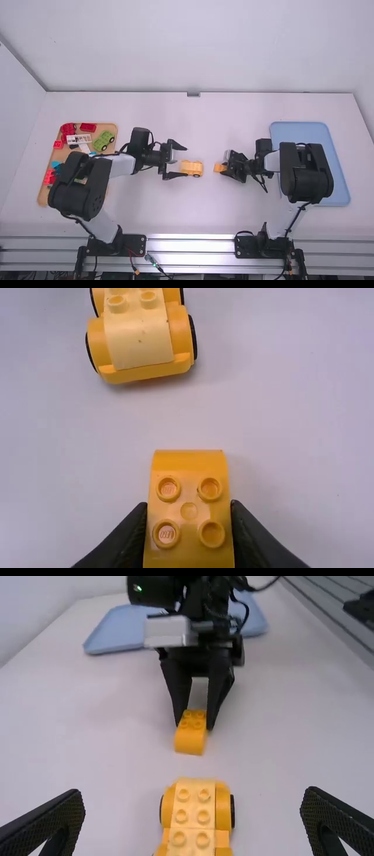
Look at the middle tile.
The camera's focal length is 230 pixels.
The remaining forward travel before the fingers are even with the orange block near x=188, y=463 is 0.7 cm.
